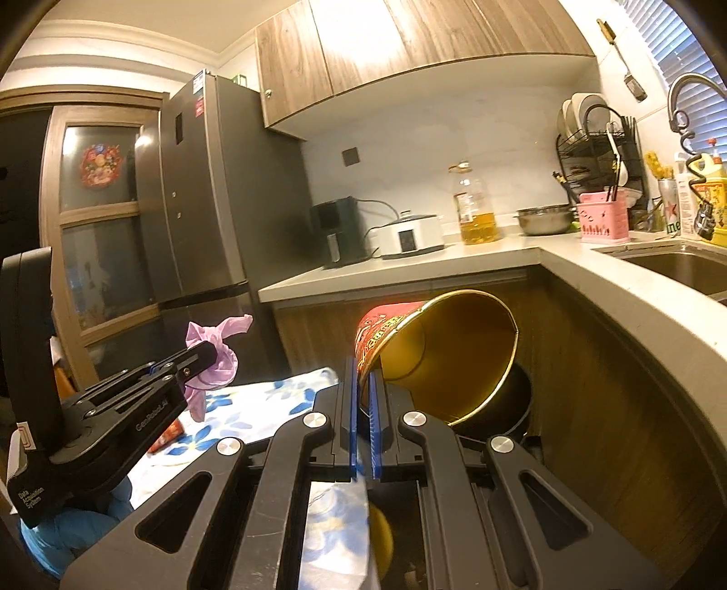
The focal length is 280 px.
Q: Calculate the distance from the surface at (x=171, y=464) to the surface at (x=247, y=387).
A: 29.3 cm
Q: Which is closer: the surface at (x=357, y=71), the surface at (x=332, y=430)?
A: The surface at (x=332, y=430)
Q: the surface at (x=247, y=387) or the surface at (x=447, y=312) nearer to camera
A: The surface at (x=447, y=312)
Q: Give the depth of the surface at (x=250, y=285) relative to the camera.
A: 100.6 cm
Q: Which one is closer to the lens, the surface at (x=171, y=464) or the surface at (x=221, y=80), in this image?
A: The surface at (x=171, y=464)
